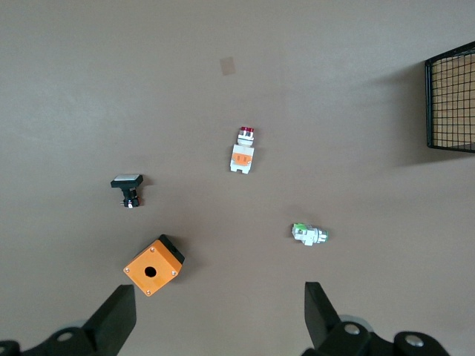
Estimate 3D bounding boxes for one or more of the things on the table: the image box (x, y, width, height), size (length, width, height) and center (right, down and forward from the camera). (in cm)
- white and orange switch: [230, 127, 24, 47], [8.2, 3.8, 2.6], [1.1, -5.2, 52.9] cm
- white and green connector: [292, 223, 36, 22], [7.1, 3.1, 3.5], [13.8, 10.6, 55.0] cm
- black plastic part: [157, 234, 28, 31], [6.6, 1.2, 2.3], [-13.0, 13.9, 57.0] cm

